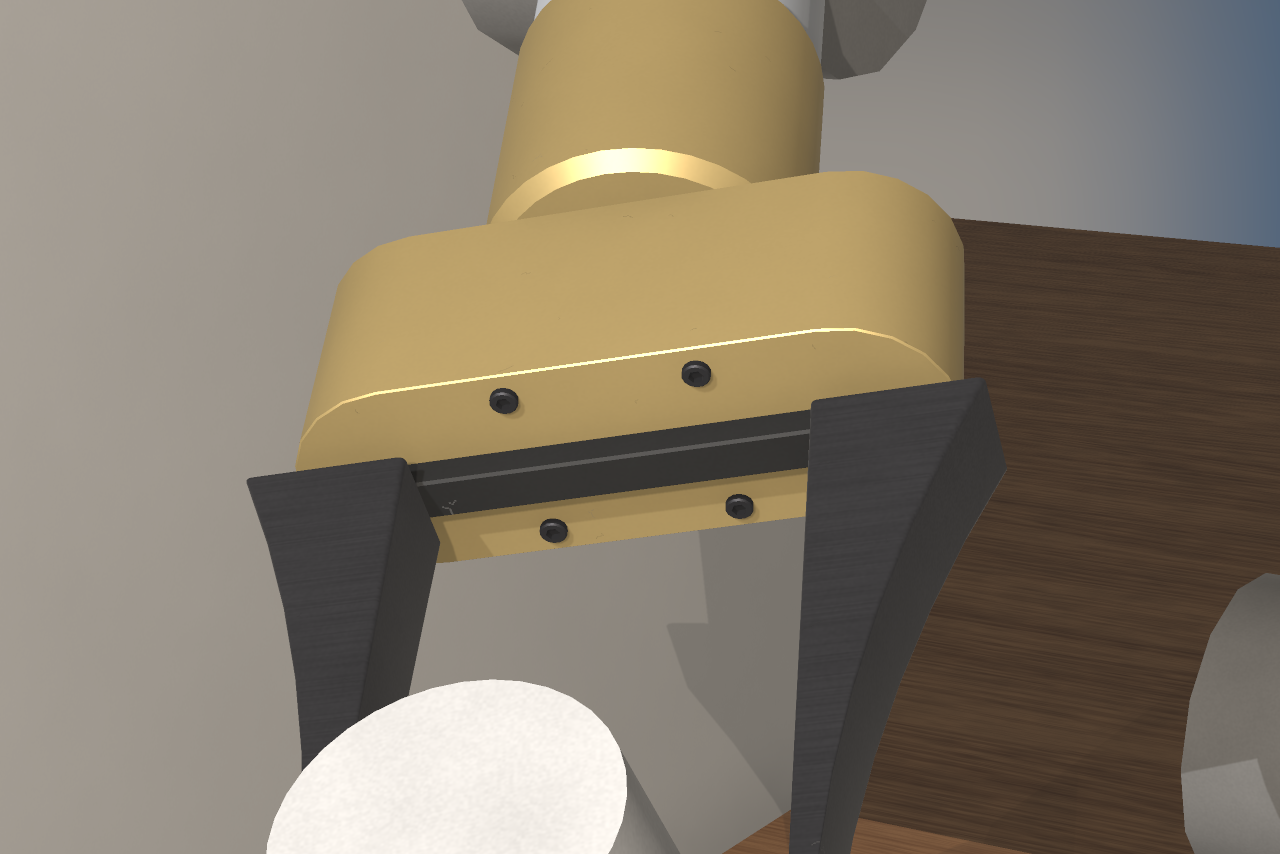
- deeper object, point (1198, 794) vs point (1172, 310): Point (1172, 310).
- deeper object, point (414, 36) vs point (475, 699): Point (414, 36).
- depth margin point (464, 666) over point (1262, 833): 212 millimetres.
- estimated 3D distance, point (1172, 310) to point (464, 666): 4236 millimetres.
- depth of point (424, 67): 878 millimetres.
